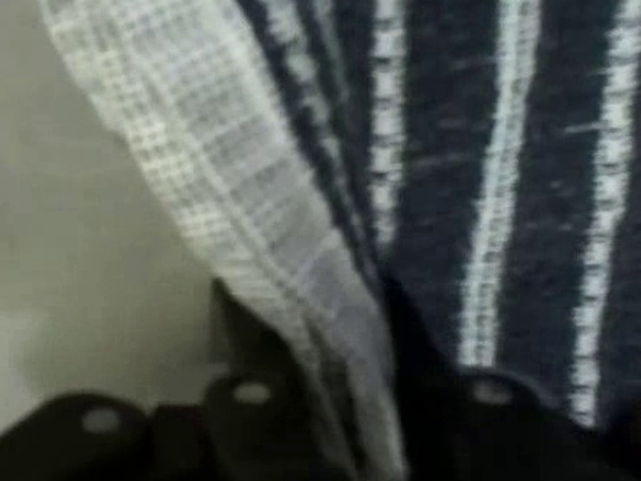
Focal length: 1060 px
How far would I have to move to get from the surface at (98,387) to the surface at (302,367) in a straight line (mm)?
About 39 millimetres.

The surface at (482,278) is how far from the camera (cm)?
Looks like 17 centimetres.

